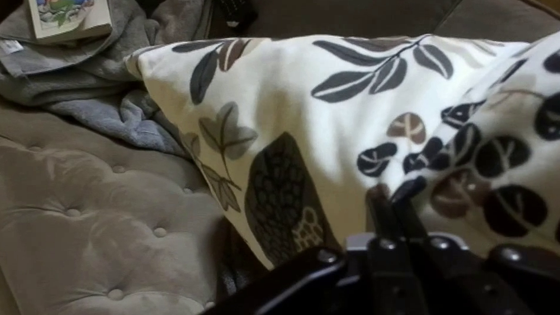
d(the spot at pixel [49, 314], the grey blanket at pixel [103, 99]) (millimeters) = 455
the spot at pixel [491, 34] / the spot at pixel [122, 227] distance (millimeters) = 623
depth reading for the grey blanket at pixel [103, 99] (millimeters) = 892
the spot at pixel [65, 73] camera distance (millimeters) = 843
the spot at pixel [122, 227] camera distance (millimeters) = 699
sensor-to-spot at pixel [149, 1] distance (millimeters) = 913
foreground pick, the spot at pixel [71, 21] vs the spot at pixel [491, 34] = spot at pixel [491, 34]
